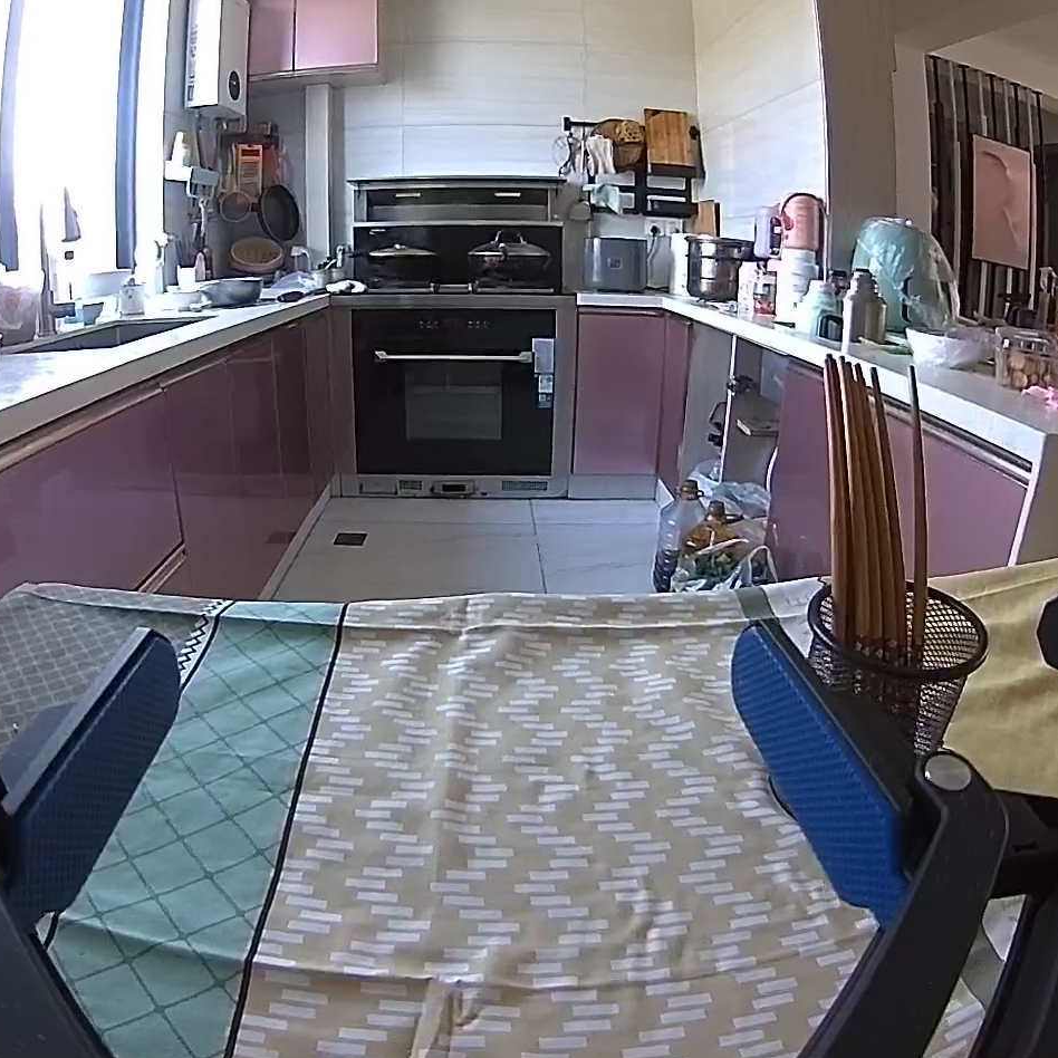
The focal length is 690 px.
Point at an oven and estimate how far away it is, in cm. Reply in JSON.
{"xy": [459, 385], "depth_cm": 252.4}
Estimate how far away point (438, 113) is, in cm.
275.9
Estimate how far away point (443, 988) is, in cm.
18.4
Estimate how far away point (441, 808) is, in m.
0.279
